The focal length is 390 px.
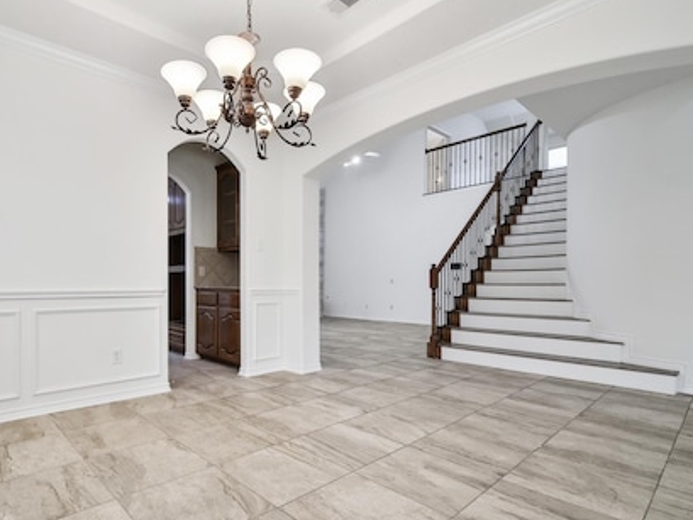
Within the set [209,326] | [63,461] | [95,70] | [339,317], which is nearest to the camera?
[63,461]

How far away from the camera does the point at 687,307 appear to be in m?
4.39

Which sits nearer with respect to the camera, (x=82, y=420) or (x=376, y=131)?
(x=82, y=420)

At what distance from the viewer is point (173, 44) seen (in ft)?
9.32

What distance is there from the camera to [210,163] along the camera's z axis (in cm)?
526

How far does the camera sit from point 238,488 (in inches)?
70.0

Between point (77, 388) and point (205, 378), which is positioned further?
point (205, 378)

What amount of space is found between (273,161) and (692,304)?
430 centimetres

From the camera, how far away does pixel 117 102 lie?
10.0 ft

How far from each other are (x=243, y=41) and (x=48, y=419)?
2838 millimetres

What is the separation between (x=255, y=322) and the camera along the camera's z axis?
412 centimetres

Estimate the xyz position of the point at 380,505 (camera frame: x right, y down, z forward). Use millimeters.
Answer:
(131, 1127, 1776)

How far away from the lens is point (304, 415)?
288cm

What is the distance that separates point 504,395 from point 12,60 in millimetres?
4799

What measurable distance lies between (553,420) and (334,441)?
1.70 metres

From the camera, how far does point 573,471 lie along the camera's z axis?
7.56 feet

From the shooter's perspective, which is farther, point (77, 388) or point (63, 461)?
point (77, 388)

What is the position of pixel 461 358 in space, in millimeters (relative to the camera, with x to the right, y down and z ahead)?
(1365, 1277, 5274)

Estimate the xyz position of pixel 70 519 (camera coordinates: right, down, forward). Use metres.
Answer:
(-1.18, 1.11, 1.40)

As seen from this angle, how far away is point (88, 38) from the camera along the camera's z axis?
8.74 ft

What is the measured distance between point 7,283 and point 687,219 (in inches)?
234

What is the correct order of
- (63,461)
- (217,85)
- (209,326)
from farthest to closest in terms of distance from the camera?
1. (209,326)
2. (217,85)
3. (63,461)

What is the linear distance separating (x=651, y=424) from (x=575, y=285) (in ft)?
8.54
